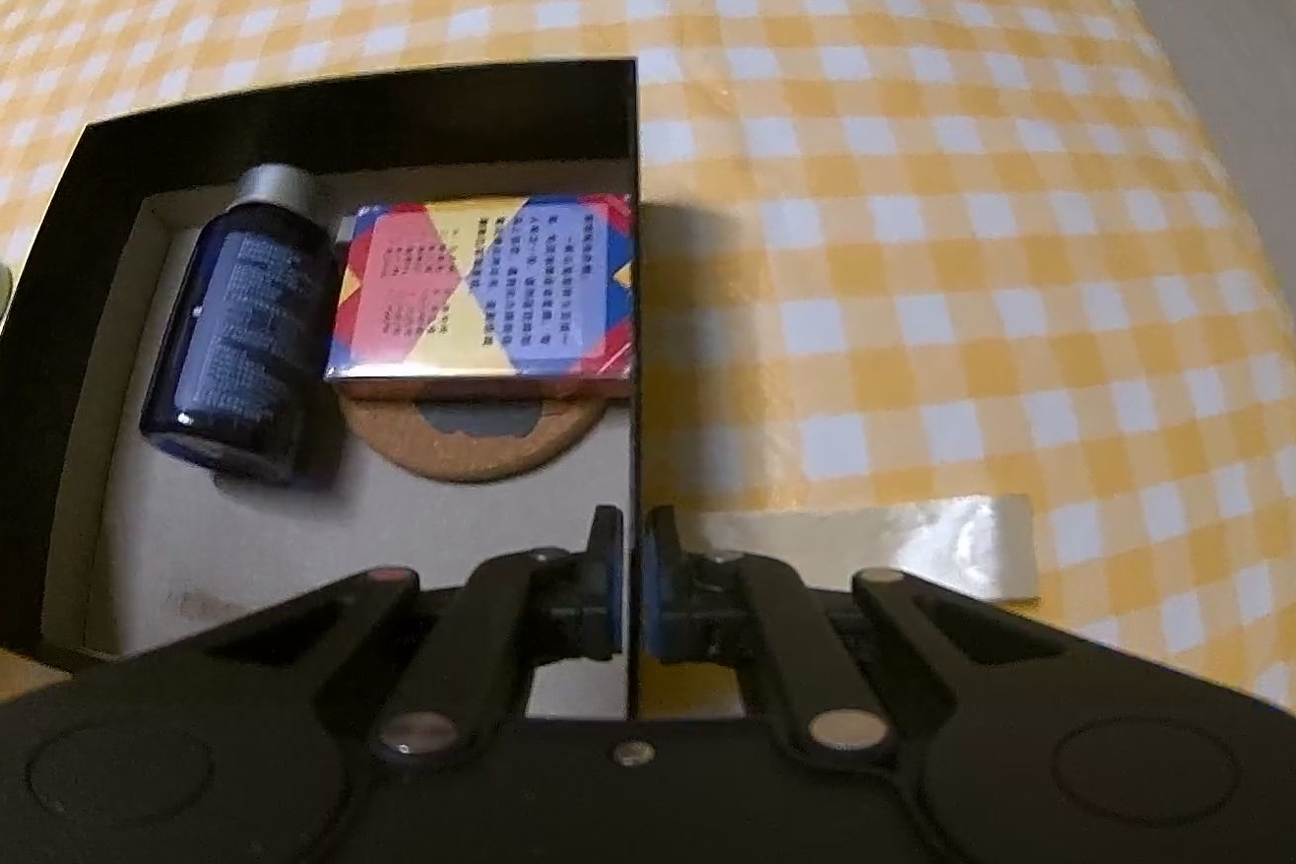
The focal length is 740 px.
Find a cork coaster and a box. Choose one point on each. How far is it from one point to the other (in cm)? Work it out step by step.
Cork coaster: at (511, 436), depth ≈ 21.3 cm
Box: at (95, 548), depth ≈ 20.2 cm
Difference across the image ≈ 16.4 cm
Depth difference = 21.3 − 20.2 = 1.1 cm
Total distance = √(difference across the image² + depth difference²) = √(16.4² + 1.1²) = 16.4 cm
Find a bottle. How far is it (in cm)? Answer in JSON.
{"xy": [242, 352], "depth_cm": 18.3}
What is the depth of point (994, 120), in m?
0.273
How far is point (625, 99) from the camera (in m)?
0.211
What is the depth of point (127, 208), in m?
0.228
